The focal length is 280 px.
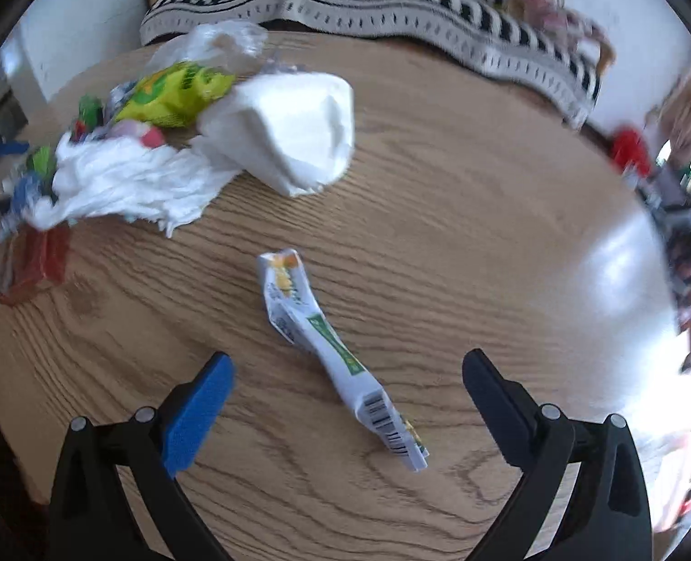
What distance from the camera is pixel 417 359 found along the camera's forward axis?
0.129 metres

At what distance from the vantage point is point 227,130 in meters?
0.103

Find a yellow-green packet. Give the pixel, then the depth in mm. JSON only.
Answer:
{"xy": [175, 93], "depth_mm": 134}

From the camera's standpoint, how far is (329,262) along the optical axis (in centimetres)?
14.3

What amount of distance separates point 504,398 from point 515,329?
82mm

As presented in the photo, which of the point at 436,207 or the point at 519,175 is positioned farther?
the point at 519,175

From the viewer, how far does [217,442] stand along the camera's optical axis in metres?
0.105

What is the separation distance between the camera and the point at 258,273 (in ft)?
0.446

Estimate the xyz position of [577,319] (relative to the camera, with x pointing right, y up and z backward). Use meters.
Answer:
(0.162, -0.028, -0.146)

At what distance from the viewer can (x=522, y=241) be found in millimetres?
163

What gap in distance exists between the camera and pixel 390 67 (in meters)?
0.233

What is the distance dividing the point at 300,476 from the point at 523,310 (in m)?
0.151

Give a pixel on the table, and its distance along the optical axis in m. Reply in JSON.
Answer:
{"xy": [462, 234], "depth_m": 0.158}

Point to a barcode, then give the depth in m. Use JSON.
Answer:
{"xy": [384, 422], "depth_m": 0.108}

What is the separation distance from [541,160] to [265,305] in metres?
0.273

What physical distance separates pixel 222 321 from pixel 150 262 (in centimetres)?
6.0

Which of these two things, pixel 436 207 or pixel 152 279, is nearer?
pixel 152 279

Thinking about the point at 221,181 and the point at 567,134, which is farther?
the point at 567,134

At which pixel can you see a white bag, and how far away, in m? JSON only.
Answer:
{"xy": [284, 130], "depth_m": 0.103}

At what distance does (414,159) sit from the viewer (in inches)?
7.01

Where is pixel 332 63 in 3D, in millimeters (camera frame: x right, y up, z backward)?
(-14, 225, -226)
